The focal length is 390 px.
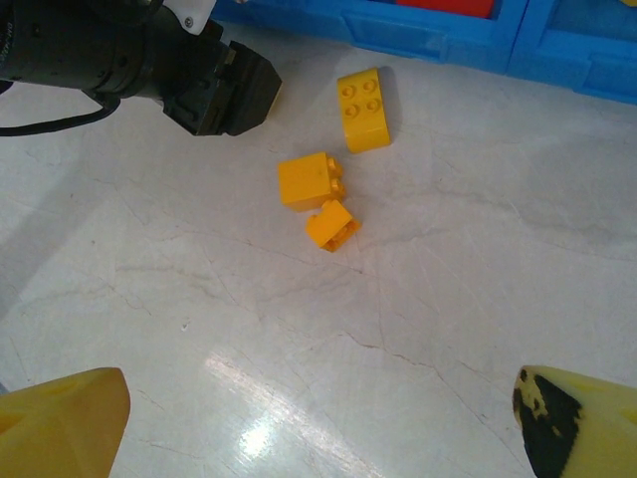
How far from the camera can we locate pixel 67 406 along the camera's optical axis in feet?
0.239

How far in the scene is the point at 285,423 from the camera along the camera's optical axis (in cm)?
29.5

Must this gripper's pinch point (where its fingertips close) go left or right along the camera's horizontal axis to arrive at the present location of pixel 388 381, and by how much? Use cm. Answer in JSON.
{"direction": "right", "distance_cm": 5.1}

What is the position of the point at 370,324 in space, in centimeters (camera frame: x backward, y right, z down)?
(-28.4, 4.1, 6.1)

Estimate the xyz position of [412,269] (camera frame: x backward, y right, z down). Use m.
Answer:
(-0.280, 0.071, 0.021)

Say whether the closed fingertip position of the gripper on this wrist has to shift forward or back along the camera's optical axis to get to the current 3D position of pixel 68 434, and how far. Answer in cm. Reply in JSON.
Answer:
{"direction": "back", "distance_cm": 2.0}

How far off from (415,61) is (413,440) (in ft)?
0.907

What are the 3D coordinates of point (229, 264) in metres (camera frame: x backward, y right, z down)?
(-0.328, -0.071, 0.020)

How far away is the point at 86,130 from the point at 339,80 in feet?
0.915

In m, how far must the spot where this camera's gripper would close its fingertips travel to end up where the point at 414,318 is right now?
0.196

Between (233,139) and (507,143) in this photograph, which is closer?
(507,143)

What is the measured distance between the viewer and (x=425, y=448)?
26.1cm

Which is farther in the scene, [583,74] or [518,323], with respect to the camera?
[518,323]

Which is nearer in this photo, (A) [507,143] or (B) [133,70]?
(B) [133,70]

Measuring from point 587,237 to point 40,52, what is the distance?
0.317 meters

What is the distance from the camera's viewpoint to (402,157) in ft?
0.959

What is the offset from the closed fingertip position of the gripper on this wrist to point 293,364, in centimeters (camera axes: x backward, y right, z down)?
(-20.6, -1.7, 6.0)

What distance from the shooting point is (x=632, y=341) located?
232mm

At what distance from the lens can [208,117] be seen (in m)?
0.260

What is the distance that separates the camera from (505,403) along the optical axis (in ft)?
0.818

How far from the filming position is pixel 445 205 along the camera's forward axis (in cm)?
27.8

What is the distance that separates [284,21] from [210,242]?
0.613ft

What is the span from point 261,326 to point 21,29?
23.1 cm

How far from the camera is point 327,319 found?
0.967ft

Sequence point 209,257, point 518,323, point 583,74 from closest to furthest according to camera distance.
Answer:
point 583,74 → point 518,323 → point 209,257

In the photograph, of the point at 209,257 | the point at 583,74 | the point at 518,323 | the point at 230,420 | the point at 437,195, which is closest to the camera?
the point at 583,74

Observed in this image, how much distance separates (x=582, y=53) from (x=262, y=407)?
311 millimetres
